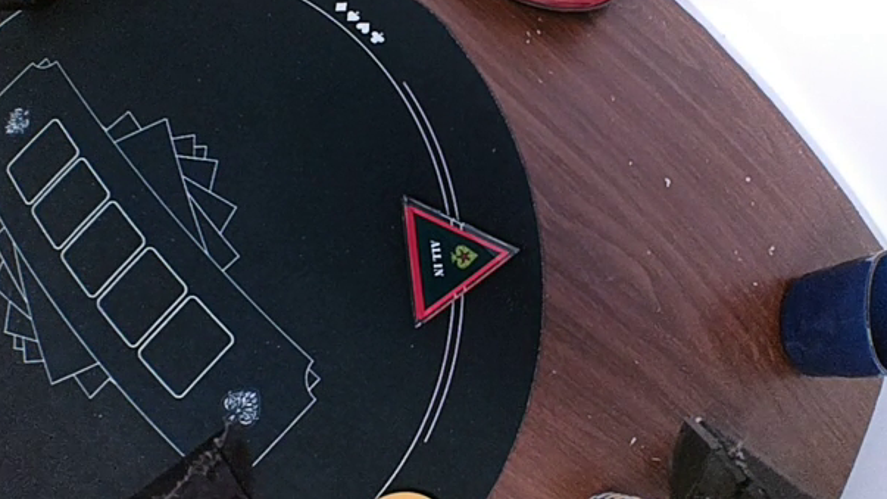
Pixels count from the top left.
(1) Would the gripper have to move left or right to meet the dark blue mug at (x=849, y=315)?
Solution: Right, as far as I can tell.
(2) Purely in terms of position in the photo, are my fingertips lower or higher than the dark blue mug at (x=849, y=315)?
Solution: The fingertips are lower in the photo.
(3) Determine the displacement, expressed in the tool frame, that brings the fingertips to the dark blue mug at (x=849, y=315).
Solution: You'd move 0.253 m to the right, 0.085 m down and 0.136 m forward.
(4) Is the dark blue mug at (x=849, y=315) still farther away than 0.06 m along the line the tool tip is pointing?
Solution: Yes.
